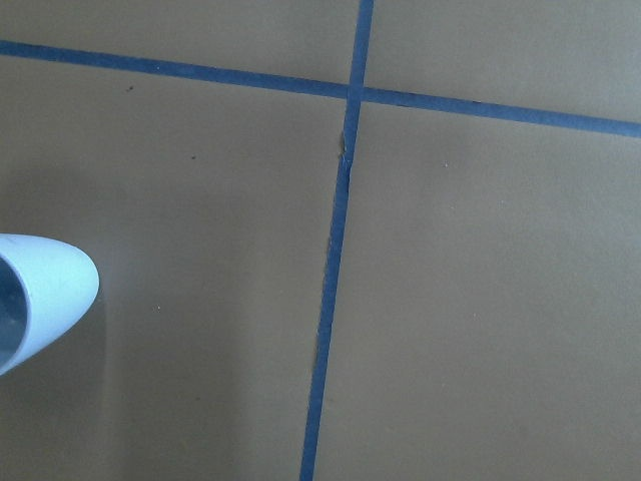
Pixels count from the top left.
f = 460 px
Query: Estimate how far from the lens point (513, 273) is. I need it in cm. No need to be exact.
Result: 35cm
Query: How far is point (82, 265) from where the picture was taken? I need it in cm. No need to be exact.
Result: 31cm
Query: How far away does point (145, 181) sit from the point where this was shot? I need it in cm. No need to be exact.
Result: 33cm
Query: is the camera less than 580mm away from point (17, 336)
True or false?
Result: True
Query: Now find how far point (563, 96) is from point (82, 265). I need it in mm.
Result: 362mm
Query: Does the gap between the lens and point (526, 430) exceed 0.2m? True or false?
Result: True
